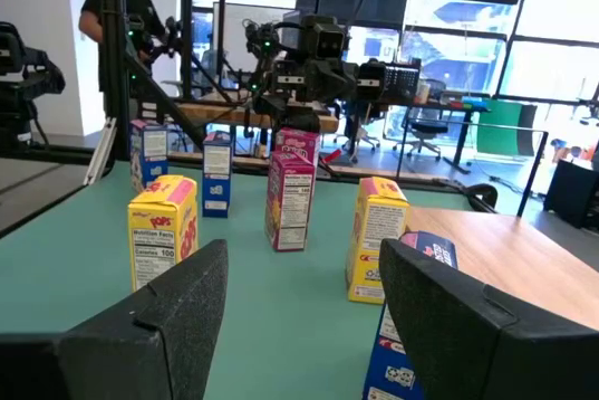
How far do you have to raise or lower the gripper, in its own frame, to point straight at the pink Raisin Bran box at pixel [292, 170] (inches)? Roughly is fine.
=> down by 3 inches
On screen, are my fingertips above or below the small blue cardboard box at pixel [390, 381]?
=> above
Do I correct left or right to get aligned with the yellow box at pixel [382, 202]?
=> right
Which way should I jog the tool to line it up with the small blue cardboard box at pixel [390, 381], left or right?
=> right
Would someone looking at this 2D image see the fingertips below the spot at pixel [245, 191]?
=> yes
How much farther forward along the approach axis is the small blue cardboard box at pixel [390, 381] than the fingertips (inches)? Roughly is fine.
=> 4 inches
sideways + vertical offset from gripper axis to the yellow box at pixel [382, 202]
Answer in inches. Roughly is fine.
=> right by 3 inches, down by 3 inches
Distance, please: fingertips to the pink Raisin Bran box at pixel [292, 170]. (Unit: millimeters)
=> 341 millimeters
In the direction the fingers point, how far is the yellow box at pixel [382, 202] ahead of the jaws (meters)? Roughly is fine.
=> 0.23 meters
